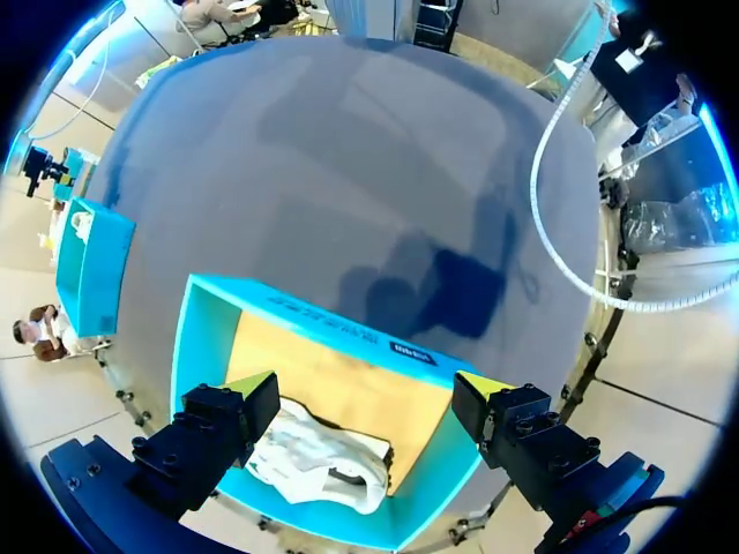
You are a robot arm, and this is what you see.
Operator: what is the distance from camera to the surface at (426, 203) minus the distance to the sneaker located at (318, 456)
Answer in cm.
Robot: 10.4 cm
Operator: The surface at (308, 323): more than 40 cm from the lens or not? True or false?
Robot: false
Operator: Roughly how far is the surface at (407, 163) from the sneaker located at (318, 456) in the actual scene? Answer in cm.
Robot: 44.5 cm
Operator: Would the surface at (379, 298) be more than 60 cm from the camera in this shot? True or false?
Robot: false
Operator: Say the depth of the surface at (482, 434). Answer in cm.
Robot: 7.5 cm
